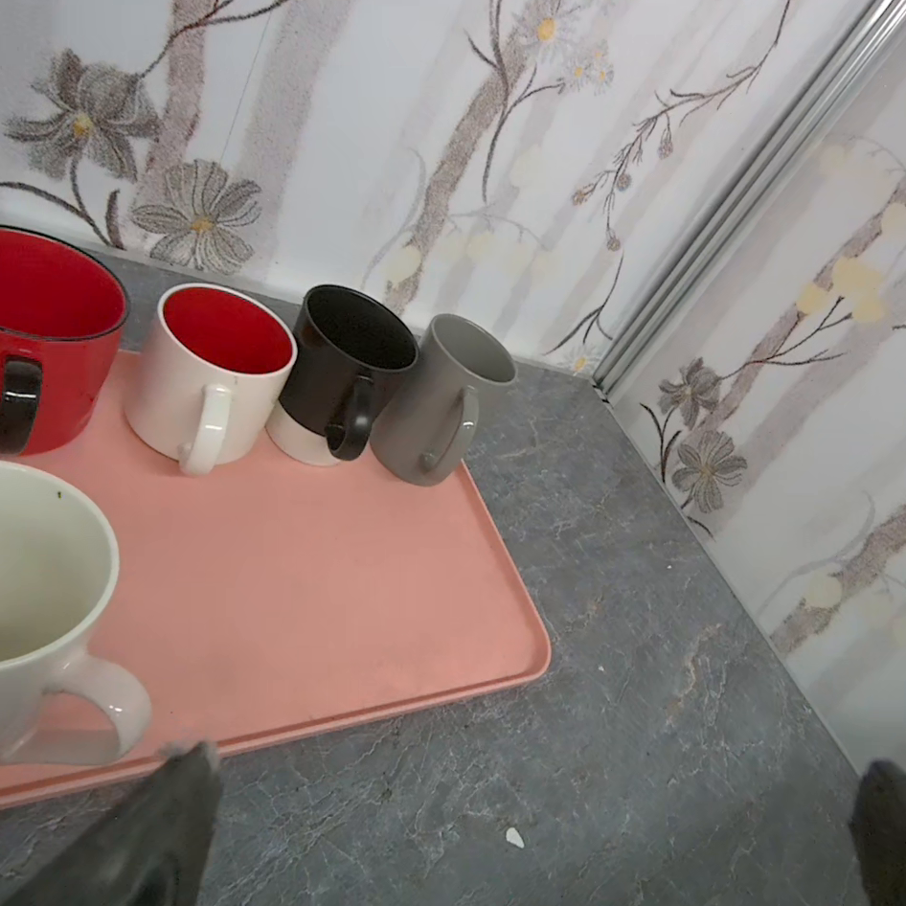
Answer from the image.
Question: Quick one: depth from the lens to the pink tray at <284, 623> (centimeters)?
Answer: 37.9 cm

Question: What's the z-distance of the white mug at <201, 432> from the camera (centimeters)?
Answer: 36.7 cm

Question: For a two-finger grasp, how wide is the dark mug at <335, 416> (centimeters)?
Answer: 6.8 cm

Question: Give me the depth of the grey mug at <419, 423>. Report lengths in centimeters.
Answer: 50.2 cm

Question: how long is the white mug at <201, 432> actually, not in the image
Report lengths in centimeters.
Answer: 11.2 cm

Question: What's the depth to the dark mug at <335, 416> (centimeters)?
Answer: 44.8 cm

